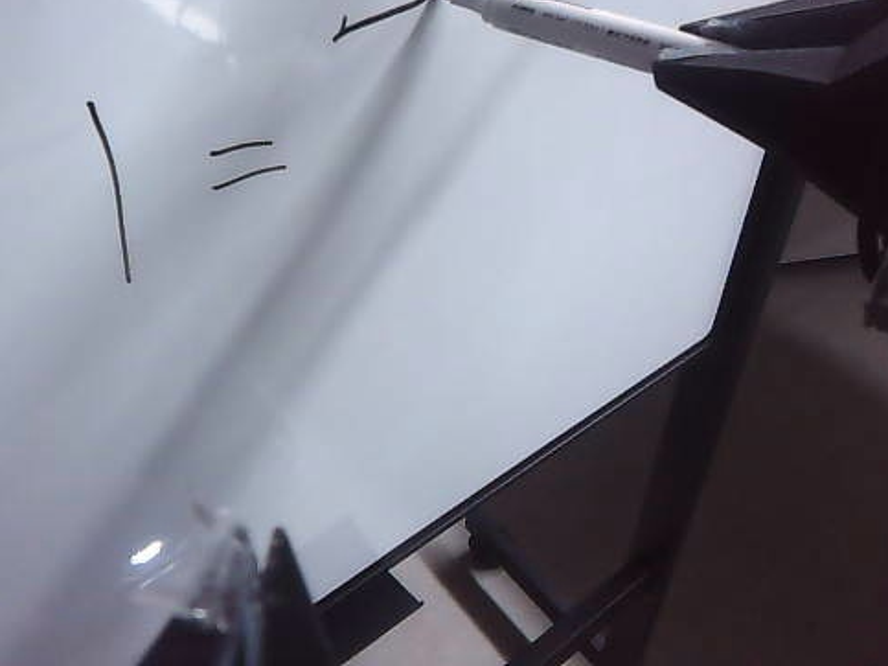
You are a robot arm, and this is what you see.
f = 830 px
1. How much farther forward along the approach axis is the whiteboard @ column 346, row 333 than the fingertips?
Approximately 9.8 in
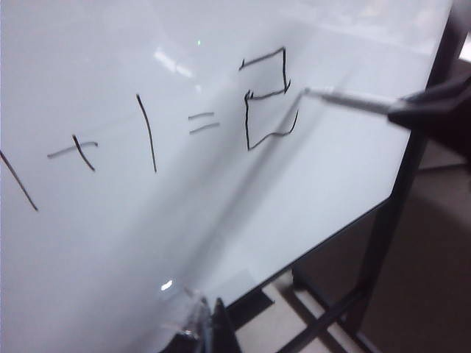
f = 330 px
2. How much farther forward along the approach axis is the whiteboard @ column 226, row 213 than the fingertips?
Approximately 9.7 in
